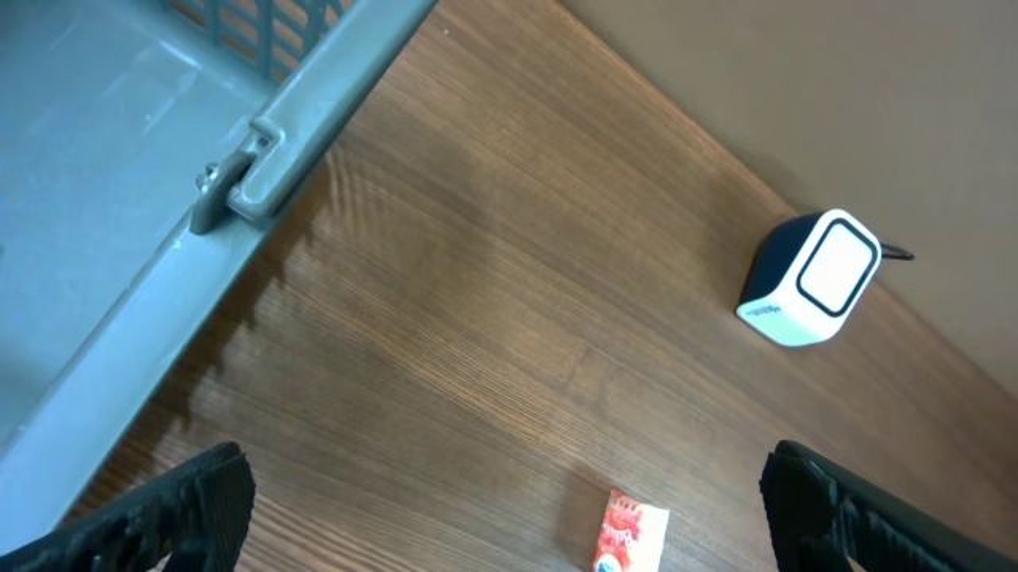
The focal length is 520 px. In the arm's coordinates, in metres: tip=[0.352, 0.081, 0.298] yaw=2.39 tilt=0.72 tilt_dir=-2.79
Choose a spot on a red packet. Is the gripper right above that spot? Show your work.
Red packet: pixel (630, 541)
Going straight down, the gripper lands at: (349, 399)
Gap right in the picture: about 0.219 m
Gap up in the picture: about -0.110 m
Picture right, in the arm's axes = (cos(yaw), sin(yaw)) = (cos(2.39), sin(2.39)) = (-0.731, 0.683)
Picture up, in the arm's axes = (-sin(yaw), cos(yaw)) = (-0.683, -0.731)
Move = gap right * picture right + gap up * picture up = 0.219 * (-0.731, 0.683) + (-0.110) * (-0.683, -0.731) = (-0.085, 0.230) m
Goal = tip + move = (0.352, 0.081) + (-0.085, 0.230) = (0.267, 0.311) m
Distance to move = sqrt((-0.085)^2 + 0.230^2) = 0.245 m
Lined up (within 0.02 m)? 0.245 >= 0.02, so no
